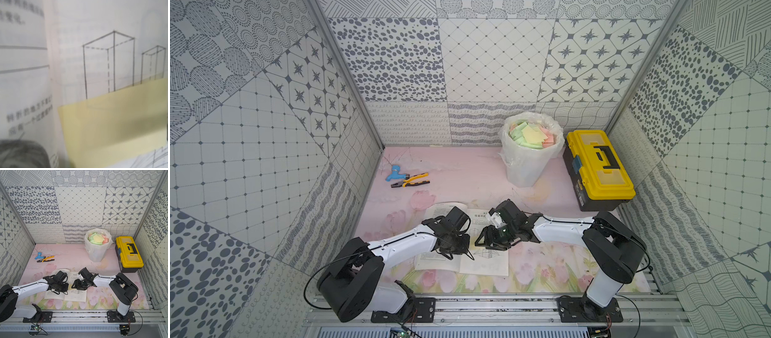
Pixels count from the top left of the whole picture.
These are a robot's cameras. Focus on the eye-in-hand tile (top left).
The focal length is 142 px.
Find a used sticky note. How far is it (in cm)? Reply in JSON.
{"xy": [112, 124], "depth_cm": 9.8}
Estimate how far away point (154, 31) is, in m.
0.09
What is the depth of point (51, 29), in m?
0.07
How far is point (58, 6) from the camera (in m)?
0.08
